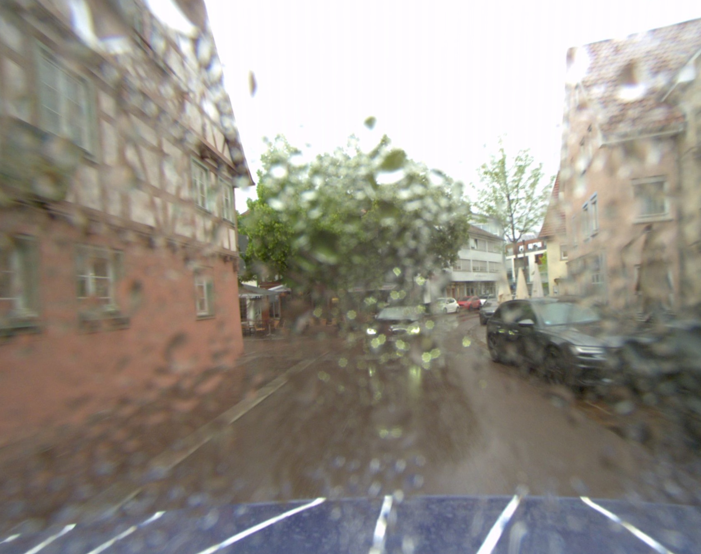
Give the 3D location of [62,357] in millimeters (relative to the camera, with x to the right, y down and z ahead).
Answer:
(-3875, 1119, 5601)

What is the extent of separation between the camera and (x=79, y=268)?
6351 mm

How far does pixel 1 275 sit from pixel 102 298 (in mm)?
1664

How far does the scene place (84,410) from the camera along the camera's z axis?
5.85m

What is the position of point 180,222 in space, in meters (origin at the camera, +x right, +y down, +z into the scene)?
(-3.58, -1.12, 8.73)

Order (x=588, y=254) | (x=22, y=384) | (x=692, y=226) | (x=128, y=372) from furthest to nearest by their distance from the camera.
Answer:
(x=588, y=254)
(x=692, y=226)
(x=128, y=372)
(x=22, y=384)

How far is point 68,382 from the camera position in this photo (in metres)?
5.67

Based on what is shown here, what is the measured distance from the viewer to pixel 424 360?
1001cm

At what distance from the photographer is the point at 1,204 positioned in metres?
4.86

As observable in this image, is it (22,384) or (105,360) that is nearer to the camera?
(22,384)

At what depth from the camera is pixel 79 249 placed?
6.09 m

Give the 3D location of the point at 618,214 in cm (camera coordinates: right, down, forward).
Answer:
(873, -202, 1168)

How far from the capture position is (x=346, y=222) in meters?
21.6

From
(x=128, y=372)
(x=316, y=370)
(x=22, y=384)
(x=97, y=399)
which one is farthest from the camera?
(x=316, y=370)

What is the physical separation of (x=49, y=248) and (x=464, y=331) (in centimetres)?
1610

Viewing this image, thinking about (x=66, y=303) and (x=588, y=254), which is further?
(x=588, y=254)

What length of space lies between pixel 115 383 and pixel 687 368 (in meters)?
7.68

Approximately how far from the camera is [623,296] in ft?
37.8

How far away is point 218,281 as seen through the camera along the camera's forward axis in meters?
10.7

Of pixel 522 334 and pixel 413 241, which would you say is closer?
pixel 522 334

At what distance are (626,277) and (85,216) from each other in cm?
1371

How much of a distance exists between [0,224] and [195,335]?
4.71 m

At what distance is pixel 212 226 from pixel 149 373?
4.30 m
